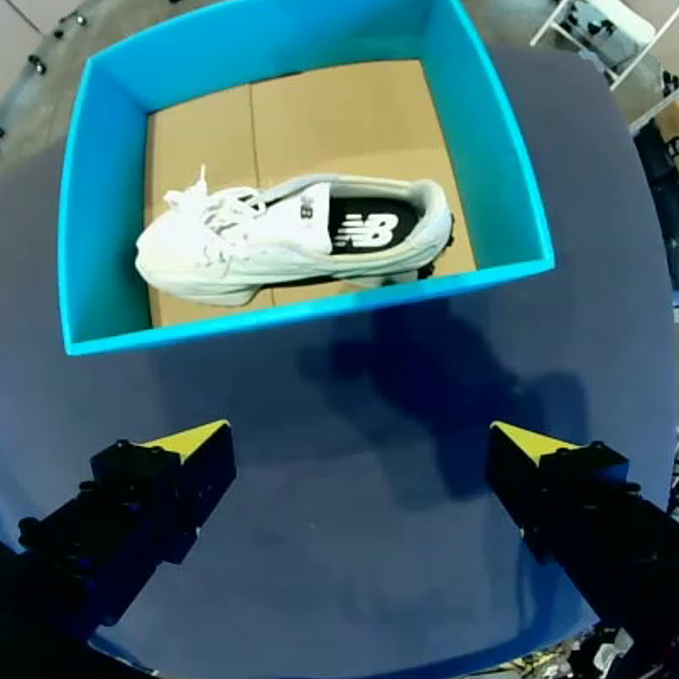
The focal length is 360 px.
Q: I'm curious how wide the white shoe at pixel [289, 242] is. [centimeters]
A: 8.0 centimeters
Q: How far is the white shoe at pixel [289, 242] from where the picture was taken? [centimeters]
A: 24.4 centimeters
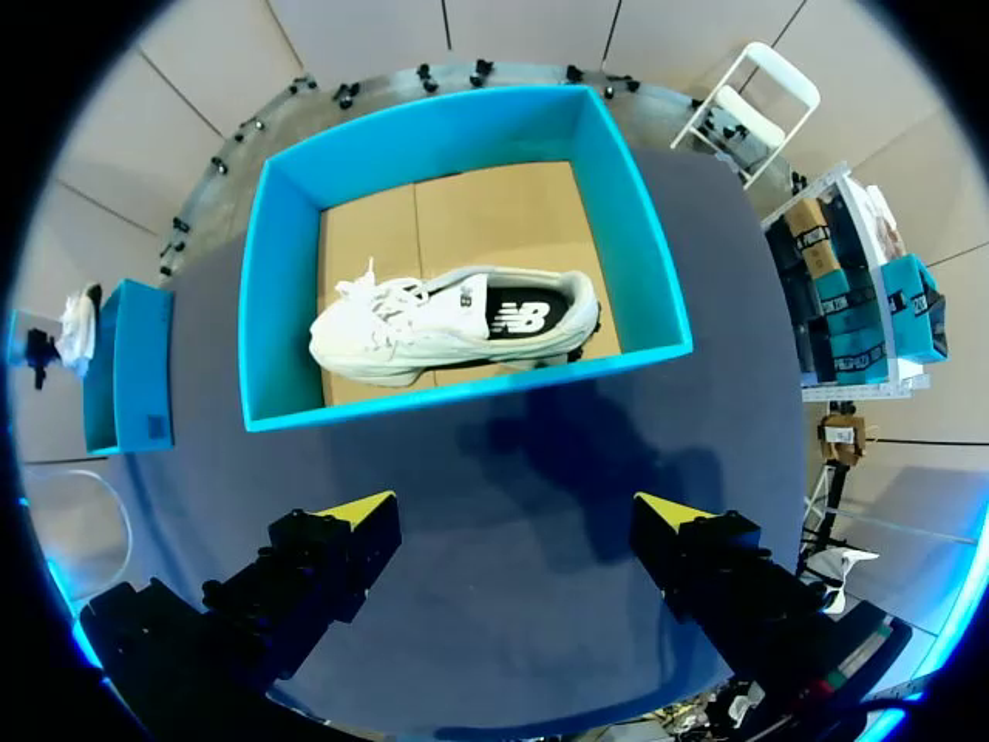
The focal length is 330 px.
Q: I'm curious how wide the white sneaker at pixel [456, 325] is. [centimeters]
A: 8.0 centimeters
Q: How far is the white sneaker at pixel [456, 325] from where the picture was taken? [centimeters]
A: 24.4 centimeters
